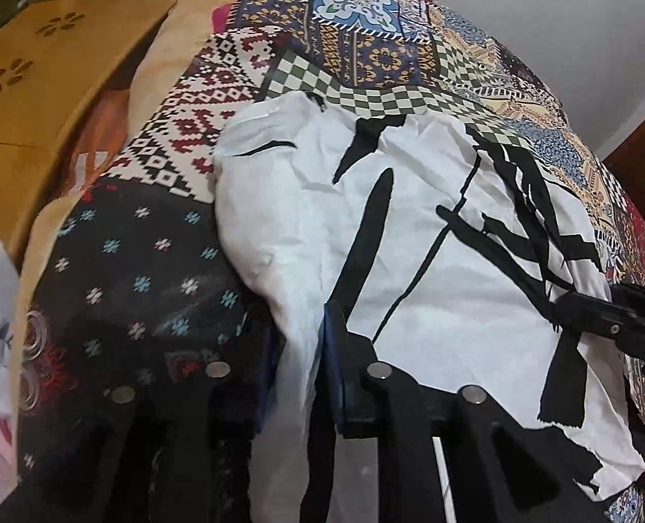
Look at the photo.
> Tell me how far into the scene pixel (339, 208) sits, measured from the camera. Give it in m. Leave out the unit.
0.126
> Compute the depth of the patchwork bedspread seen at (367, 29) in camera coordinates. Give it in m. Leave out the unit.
0.331
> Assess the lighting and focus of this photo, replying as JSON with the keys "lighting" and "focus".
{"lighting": "adequate on the cloth, darker at the lower left", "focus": "slightly soft, but patterns are recognisable"}
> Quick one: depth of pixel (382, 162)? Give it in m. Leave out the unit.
0.137
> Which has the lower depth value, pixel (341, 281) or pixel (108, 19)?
pixel (341, 281)
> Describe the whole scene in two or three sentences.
A crumpled white cloth with bold black streaks lies on a cover printed with a patchwork of patterns, including checks, flowers and geometric shapes. Black gripper parts reach in from the bottom and right edges, near or against the cloth. A yellowish-brown surface with dark printed marks is at the upper left, and a plain grey wall is at the upper right.
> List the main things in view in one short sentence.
A white cloth with black streaks, a patterned patchwork cover, black gripper parts, a yellowish-brown surface and a patch of grey wall are in view.
